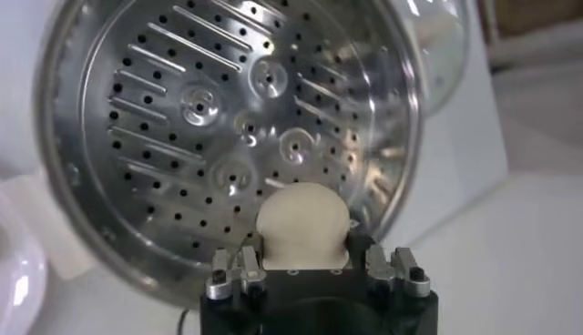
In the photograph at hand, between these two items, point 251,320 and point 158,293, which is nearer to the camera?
point 251,320

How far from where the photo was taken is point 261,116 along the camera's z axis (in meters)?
0.298

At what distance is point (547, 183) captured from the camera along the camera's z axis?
610 mm

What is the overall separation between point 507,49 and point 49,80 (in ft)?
5.180

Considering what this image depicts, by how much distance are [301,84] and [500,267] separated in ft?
1.438

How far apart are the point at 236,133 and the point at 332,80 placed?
117 mm

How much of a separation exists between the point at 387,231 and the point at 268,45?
216mm

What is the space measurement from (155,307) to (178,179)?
266 millimetres

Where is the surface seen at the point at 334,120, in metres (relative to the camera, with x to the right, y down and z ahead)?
(0.043, -0.054, 0.326)

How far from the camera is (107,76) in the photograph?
9.54 inches

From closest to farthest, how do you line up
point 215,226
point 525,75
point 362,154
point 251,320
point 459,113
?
1. point 251,320
2. point 215,226
3. point 362,154
4. point 459,113
5. point 525,75

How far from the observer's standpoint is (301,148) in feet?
1.042

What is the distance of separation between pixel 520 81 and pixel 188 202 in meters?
1.403

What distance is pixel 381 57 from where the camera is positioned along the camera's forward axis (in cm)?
30.0

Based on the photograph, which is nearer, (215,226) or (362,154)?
(215,226)

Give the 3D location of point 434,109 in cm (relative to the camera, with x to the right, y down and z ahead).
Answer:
(26.2, -11.5, 56.5)

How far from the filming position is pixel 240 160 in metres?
0.298

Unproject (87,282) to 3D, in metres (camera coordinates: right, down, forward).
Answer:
(-0.277, 0.149, 0.401)

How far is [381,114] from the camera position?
32.9cm

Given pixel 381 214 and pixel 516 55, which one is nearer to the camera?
pixel 381 214

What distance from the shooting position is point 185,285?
23.2 centimetres

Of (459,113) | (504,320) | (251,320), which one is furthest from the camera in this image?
(459,113)

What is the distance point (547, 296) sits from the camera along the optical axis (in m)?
0.410
